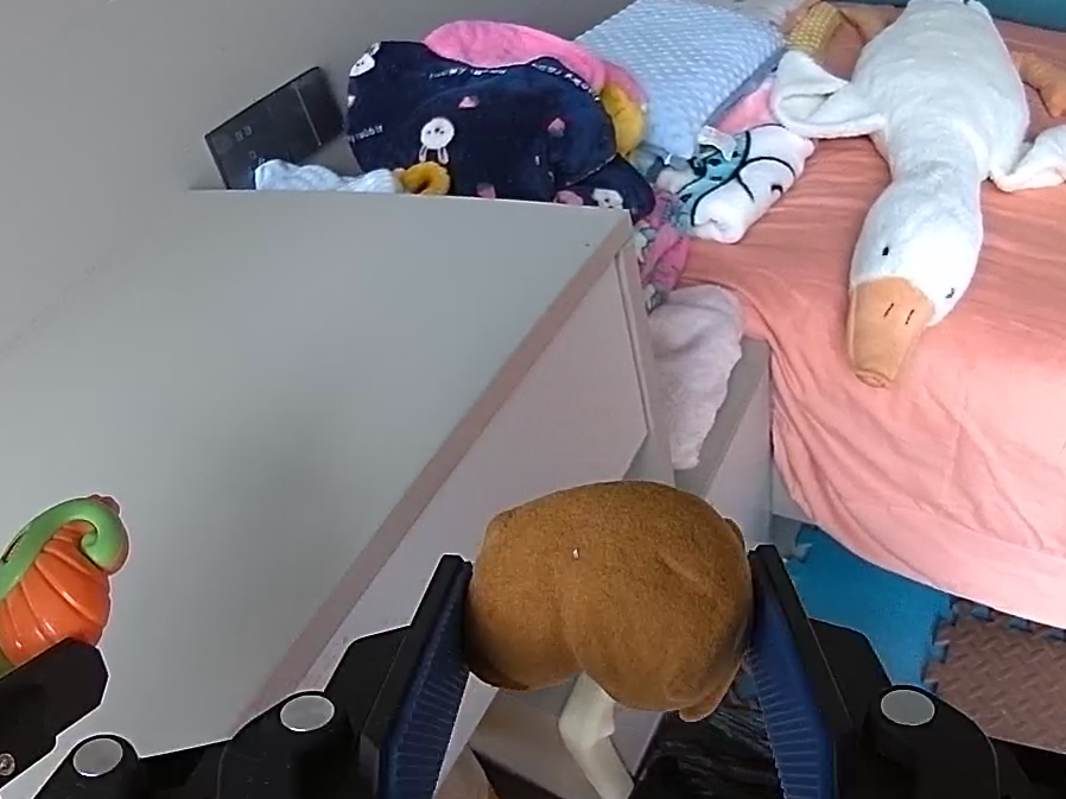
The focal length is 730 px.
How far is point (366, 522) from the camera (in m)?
0.28
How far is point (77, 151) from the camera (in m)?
0.51
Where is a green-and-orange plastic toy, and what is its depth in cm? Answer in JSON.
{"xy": [12, 628], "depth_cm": 12.1}
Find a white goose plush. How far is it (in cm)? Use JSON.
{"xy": [936, 93], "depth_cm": 85.1}
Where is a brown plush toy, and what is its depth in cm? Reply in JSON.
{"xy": [624, 585], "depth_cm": 9.8}
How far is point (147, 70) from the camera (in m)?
0.55
